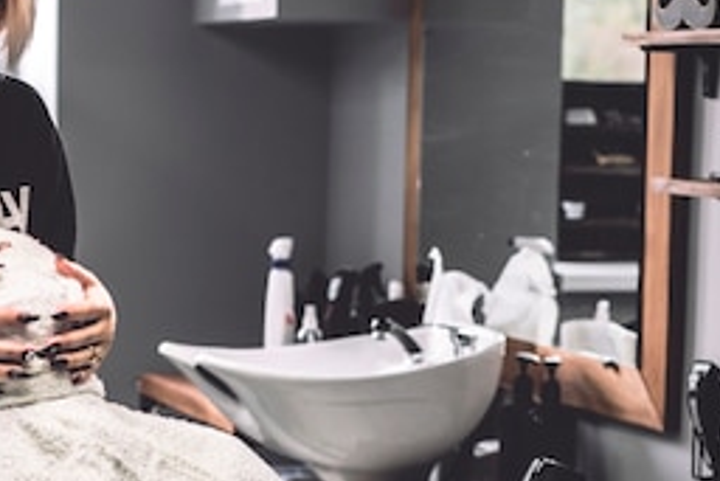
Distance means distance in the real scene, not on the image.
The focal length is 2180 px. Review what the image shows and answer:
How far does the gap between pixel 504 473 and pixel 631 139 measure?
54cm

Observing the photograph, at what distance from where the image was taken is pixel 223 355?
347 cm

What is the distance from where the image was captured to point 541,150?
3552mm

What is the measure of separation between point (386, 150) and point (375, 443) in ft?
3.52

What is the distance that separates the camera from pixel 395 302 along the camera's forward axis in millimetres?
3760

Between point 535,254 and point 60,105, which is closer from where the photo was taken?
point 535,254

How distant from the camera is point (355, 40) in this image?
4276 millimetres

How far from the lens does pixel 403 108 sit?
13.3ft

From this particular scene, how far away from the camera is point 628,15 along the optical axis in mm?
3302

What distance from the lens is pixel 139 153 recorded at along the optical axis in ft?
14.1

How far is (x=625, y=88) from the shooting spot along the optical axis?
10.8ft

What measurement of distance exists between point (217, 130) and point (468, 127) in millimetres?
728

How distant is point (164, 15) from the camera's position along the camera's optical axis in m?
4.31

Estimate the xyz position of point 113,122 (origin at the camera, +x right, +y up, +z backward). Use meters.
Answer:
(-0.48, 0.23, -4.27)

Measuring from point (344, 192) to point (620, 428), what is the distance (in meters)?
1.17

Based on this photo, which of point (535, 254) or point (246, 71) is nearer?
point (535, 254)

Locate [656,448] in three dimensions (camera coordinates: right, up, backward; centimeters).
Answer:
(44, -31, -325)

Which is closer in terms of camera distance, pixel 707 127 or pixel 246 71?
pixel 707 127

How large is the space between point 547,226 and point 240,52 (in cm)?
105

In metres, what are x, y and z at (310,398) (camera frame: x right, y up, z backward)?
(-0.07, -0.23, -3.16)

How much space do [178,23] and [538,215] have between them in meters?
1.09
